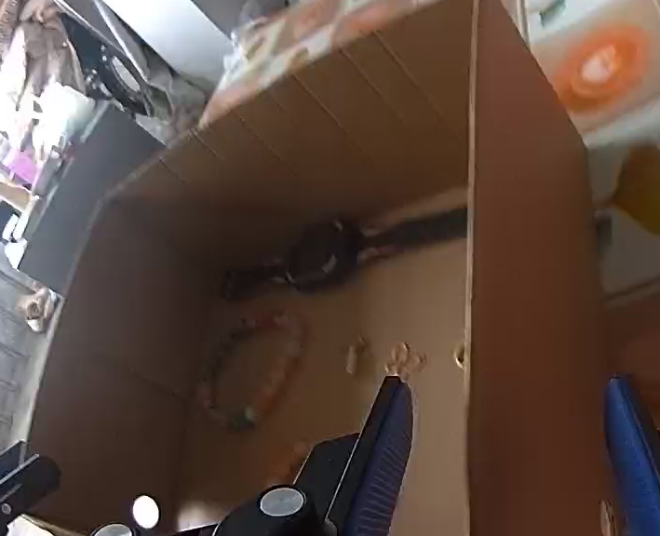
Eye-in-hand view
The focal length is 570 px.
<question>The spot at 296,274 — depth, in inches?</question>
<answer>Approximately 13.9 in.</answer>
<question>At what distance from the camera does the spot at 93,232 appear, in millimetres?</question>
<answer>Approximately 370 mm.</answer>
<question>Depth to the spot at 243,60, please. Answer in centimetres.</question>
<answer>Approximately 67.7 cm.</answer>
